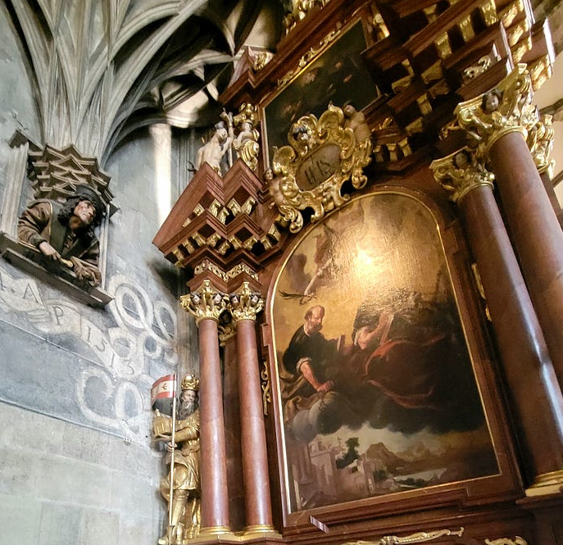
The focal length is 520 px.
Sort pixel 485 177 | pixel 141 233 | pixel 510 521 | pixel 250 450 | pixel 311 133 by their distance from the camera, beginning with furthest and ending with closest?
1. pixel 141 233
2. pixel 311 133
3. pixel 250 450
4. pixel 485 177
5. pixel 510 521

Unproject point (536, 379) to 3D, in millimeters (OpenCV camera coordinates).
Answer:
(1675, 700, 3442)

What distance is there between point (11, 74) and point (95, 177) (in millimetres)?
1507

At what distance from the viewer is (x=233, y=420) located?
5.70 meters

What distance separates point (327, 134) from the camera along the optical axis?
596 centimetres

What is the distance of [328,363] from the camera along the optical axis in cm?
514

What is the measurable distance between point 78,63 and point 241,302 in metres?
3.78

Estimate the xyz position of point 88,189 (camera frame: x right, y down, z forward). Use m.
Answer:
(-2.19, -0.94, 5.91)

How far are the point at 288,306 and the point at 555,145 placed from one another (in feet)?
20.1

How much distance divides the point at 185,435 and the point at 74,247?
93.6 inches

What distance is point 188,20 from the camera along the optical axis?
8.72 metres

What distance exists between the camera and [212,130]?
9.07m

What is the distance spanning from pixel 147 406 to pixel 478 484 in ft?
11.8

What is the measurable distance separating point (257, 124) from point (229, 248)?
6.99 feet

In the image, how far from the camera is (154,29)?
7.77 meters

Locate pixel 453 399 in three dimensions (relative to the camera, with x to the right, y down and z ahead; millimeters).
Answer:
(1364, 1007, 4149)

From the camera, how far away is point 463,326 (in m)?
4.35

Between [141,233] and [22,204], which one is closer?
[22,204]

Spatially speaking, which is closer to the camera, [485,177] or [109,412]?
[485,177]

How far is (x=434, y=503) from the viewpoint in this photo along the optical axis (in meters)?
3.92

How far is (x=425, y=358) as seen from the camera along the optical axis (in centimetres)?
444

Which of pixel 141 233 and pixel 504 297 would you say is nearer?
pixel 504 297

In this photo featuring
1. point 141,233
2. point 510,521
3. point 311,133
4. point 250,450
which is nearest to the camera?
point 510,521
